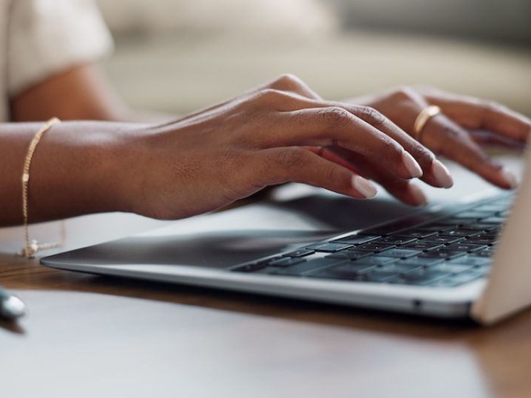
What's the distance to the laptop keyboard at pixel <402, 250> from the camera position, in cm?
It's 79.3 cm away.
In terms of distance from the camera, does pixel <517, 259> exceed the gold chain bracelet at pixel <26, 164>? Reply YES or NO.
NO.
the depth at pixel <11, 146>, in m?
Somewhere near 0.949 m.
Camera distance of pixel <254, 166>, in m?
0.862 m from the camera.
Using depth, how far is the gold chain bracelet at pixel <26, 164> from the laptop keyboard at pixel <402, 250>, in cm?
Best guess: 26.7 cm.
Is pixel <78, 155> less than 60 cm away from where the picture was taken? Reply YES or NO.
NO.
